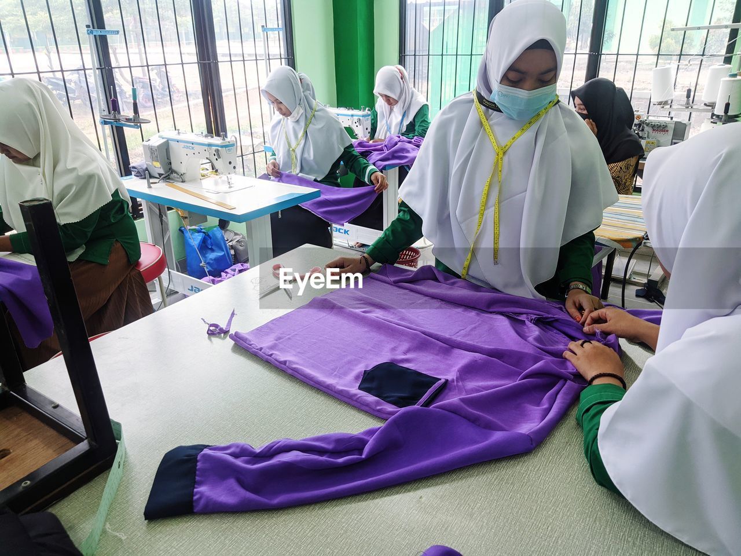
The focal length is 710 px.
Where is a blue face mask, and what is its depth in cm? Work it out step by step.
Pixel: (521, 100)
Edge pixels: (490, 99), (555, 97)
Size in pixels = √((555 − 490)² + (99 − 97)²) = 65 px
True size ≈ 13.7 cm
Depth = focal length × true size ÷ size in pixels = 710 × 13.7 ÷ 65 = 149.6 cm
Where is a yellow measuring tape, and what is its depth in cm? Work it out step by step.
Pixel: (498, 169)
Edge pixels: (463, 277), (556, 97)
Size in pixels = √((556 − 463)² + (277 − 97)²) = 203 px
True size ≈ 43.3 cm
Depth = focal length × true size ÷ size in pixels = 710 × 43.3 ÷ 203 = 151.4 cm
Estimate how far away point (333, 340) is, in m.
1.327
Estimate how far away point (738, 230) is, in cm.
93.5
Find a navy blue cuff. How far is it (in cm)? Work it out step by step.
Pixel: (174, 483)
Edge pixels: (158, 518), (194, 444)
Size in pixels = √((194 − 158)² + (518 − 444)²) = 82 px
True size ≈ 11.8 cm
Depth = focal length × true size ÷ size in pixels = 710 × 11.8 ÷ 82 = 102.2 cm
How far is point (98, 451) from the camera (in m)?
1.030
